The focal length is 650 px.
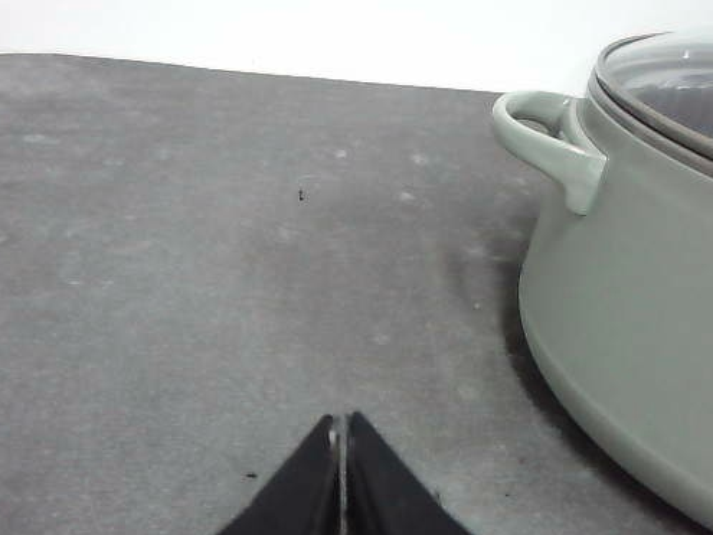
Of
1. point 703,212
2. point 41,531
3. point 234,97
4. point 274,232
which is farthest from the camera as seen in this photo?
point 234,97

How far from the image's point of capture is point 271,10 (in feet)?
2.225

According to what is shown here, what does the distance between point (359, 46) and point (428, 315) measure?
1.414 feet

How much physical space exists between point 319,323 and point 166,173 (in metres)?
0.206

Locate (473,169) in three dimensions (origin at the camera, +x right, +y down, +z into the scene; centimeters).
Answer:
(9.7, -8.1, 54.3)

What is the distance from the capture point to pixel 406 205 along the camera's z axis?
475 mm

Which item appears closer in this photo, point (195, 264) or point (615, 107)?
point (615, 107)

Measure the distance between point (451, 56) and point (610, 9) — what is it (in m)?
0.169

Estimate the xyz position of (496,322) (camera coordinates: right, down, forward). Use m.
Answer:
(0.077, 0.030, 0.361)

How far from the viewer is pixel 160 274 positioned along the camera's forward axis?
0.370m

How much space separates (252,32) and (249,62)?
0.032 metres

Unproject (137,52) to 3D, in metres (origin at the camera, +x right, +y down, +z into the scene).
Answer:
(-0.231, -0.227, 0.695)

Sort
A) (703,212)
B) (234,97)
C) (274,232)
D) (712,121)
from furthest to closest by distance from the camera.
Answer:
(234,97), (274,232), (712,121), (703,212)

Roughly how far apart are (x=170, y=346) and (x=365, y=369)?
0.096 meters

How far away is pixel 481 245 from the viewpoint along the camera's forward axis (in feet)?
1.420

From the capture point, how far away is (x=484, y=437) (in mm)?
287

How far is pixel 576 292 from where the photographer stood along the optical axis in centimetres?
25.9

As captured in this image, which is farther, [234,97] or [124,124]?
[234,97]

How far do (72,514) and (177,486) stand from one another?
3.7 centimetres

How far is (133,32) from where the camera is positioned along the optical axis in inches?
26.91

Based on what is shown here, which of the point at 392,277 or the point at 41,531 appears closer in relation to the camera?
the point at 41,531

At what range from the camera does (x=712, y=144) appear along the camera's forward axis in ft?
0.664

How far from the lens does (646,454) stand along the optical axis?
240mm
